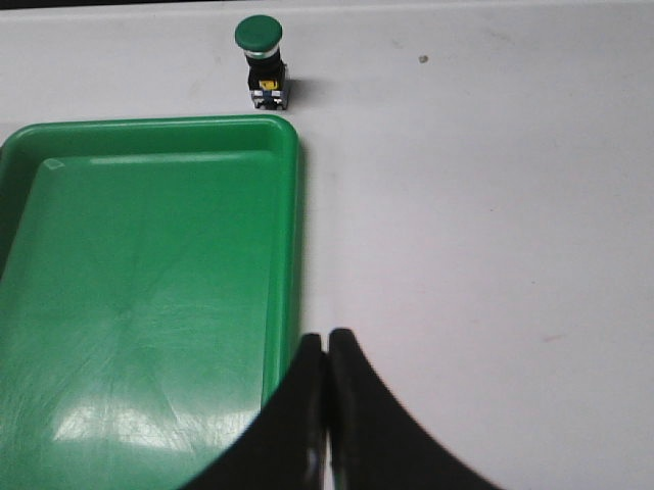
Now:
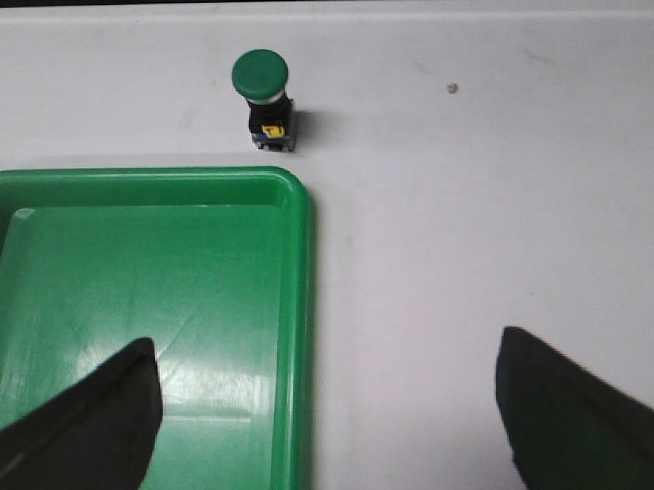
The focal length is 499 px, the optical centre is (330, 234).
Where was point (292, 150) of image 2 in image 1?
[285, 108]
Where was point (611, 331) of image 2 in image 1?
[564, 242]
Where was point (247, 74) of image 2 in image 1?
[247, 32]
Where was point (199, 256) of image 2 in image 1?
[203, 194]
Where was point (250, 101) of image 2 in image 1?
[249, 55]
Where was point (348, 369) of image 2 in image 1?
[333, 278]
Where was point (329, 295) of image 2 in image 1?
[316, 221]
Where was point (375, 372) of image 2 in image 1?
[357, 280]
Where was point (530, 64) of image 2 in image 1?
[490, 39]
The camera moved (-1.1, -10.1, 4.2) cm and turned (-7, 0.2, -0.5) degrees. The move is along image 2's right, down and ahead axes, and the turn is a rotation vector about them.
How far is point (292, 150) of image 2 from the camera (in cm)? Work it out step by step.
In image 1: (285, 108)
Lens distortion: small
Corrected for the turn = (285, 108) rotated by (7, -0.2, 0.5) degrees = (283, 40)
Disparity in y = 40 - 150 = -110 px
Pixels from centre = 40 - 234 = -194 px
Depth = (focal length * move down - pixels from centre * move ahead) / disparity = (499 * (-10.1) - (-194) * 4.2) / (-110) = (-5039.9 - (-814.8)) / (-110) = -4225.1 / (-110) = 38.4 cm
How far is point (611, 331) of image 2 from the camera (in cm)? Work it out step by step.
In image 1: (564, 242)
Lens distortion: small
Corrected for the turn = (564, 242) rotated by (7, -0.2, 0.5) degrees = (563, 183)
Disparity in y = 183 - 331 = -148 px
Pixels from centre = 183 - 234 = -51 px
Depth = (focal length * move down - pixels from centre * move ahead) / disparity = (499 * (-10.1) - (-51) * 4.2) / (-148) = (-5039.9 - (-214.2)) / (-148) = -4825.7 / (-148) = 32.6 cm
